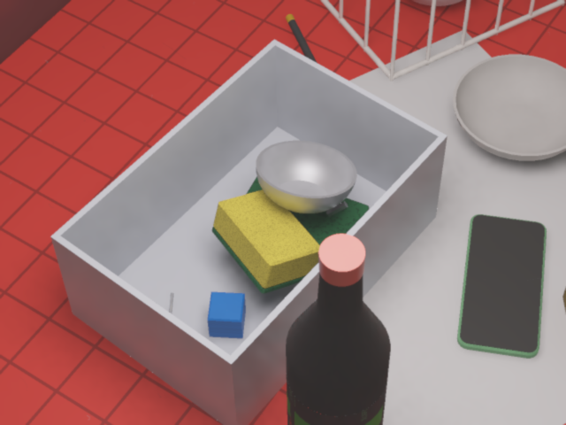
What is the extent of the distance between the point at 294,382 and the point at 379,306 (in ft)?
0.840

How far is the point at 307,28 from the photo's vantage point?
1329 mm

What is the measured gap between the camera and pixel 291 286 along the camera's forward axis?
3.655ft

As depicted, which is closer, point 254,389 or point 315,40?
point 254,389

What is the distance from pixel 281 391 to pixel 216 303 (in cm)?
9.8

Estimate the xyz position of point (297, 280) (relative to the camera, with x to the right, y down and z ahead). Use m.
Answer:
(0.013, 0.060, 1.066)

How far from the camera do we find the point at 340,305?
0.792 meters

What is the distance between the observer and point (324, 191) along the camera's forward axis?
1.110 m

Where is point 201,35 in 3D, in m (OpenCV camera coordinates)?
(-0.091, -0.196, 1.325)

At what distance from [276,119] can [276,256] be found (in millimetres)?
233

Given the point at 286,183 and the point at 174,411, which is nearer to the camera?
the point at 174,411

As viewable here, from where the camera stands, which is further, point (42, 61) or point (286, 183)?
point (42, 61)

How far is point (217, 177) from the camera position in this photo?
1.186 metres

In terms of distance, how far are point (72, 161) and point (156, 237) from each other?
0.139 meters

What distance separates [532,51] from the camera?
130.2 cm

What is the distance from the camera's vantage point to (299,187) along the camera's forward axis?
1111 mm

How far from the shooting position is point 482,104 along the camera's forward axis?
4.089 feet

